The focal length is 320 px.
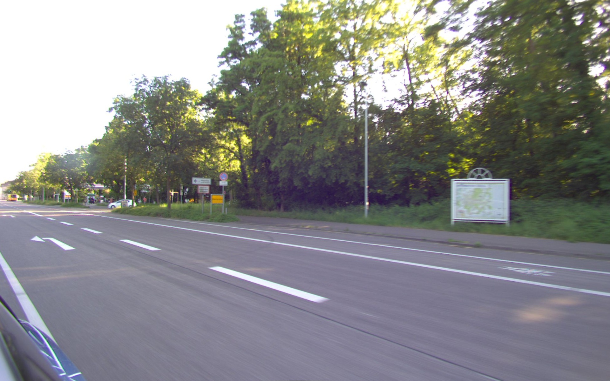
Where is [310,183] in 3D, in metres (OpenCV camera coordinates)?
(0.75, -0.44, 24.11)

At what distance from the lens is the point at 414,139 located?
838 inches

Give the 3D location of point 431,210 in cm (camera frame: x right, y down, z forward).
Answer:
(727, 117, 1758)

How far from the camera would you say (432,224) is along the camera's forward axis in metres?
16.8

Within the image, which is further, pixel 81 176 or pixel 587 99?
pixel 81 176

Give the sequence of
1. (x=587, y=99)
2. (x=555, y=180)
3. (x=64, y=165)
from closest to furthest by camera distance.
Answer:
(x=587, y=99), (x=555, y=180), (x=64, y=165)

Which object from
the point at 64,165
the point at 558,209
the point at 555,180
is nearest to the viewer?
the point at 558,209

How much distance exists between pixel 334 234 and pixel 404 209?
706 cm

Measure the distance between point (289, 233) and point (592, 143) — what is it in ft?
47.7

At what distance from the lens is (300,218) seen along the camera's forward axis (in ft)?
76.9

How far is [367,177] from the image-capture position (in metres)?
22.7

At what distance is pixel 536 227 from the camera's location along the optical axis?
1330 centimetres

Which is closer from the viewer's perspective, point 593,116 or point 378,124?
point 593,116

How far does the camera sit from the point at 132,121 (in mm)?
25488

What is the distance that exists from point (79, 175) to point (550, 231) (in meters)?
67.0

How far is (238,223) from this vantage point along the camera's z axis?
21.3 meters

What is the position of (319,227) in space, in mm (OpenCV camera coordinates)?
(1101, 2096, 17944)

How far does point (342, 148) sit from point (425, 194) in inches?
261

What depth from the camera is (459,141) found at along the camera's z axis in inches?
758

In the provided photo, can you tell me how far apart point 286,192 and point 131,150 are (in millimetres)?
12928

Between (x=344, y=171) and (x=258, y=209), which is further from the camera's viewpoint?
(x=258, y=209)

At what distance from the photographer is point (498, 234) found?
13926mm

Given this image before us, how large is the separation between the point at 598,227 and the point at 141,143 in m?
28.6
